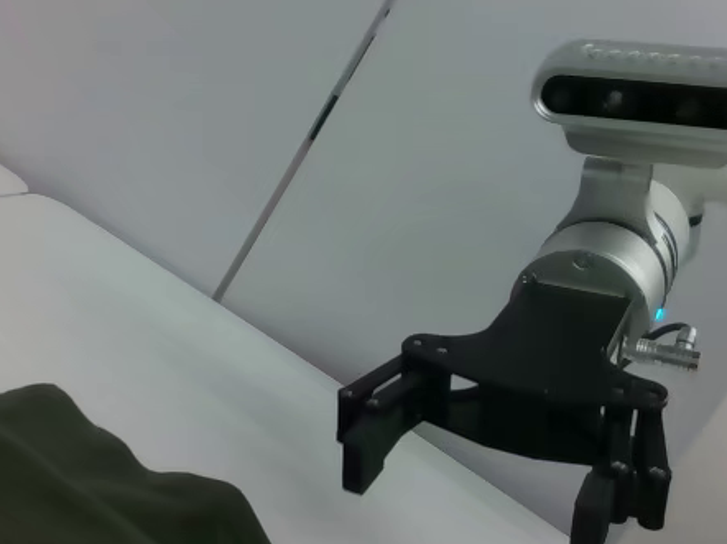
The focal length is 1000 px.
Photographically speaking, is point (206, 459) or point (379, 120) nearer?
point (206, 459)

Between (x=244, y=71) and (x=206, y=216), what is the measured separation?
0.396 ft

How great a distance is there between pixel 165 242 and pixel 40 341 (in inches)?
9.97

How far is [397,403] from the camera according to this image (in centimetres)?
37.2

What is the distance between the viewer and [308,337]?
813 mm

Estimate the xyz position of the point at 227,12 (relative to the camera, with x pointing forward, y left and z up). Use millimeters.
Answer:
(782, 107, 205)

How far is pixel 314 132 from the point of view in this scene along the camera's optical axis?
0.788 m

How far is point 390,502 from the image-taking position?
0.656 m

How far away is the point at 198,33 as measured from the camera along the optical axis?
78.8cm

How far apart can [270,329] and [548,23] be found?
0.320m

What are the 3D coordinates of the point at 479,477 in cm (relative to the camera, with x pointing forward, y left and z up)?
(81.6, -9.2, -16.4)

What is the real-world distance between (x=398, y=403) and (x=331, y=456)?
12.05 inches

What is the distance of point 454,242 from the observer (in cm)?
78.6

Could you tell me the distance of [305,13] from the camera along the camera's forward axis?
77.4 centimetres

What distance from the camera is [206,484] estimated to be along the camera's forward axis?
491mm

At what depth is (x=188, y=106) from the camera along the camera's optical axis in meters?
0.798

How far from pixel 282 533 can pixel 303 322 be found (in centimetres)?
29.2

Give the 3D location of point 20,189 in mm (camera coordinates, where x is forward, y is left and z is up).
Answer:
(785, 273, 66)

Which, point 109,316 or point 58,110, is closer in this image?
point 109,316

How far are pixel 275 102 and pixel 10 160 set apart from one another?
0.233 meters
